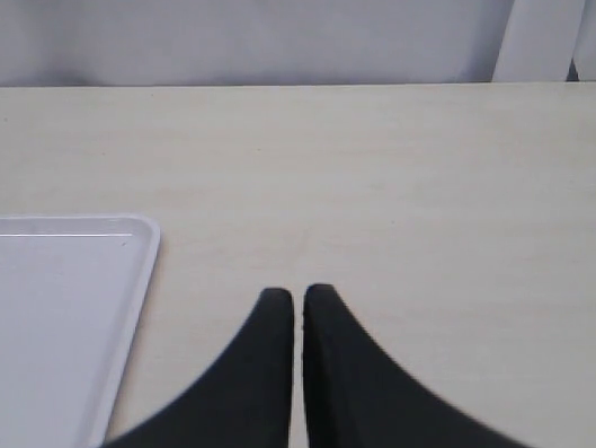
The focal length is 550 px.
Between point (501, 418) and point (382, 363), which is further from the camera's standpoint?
point (501, 418)

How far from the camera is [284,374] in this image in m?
0.08

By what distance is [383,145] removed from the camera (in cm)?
57.8

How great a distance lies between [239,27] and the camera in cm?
68.2

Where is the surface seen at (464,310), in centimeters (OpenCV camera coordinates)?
(11.3, 5.9, 38.8)

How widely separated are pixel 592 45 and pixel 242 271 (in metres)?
0.55

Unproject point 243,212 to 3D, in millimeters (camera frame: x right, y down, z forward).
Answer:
(-46, -10, 474)

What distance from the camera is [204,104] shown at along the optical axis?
0.66 metres

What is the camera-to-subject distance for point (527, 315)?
386 mm

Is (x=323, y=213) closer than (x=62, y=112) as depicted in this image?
Yes

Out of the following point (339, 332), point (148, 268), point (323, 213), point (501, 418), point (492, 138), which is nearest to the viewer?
point (339, 332)

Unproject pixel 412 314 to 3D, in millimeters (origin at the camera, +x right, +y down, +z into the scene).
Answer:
(78, 61, 383)

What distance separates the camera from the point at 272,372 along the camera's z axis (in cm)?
8.1

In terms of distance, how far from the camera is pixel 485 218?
475mm

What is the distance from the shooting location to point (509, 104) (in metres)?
0.67

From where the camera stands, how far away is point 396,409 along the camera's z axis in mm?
71

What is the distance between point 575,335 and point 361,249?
0.15 m

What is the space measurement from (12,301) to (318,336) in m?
0.36

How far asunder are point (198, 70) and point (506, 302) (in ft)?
1.61

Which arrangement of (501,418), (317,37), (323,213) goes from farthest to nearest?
1. (317,37)
2. (323,213)
3. (501,418)

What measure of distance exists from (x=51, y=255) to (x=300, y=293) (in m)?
0.36

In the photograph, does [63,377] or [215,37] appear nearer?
[63,377]
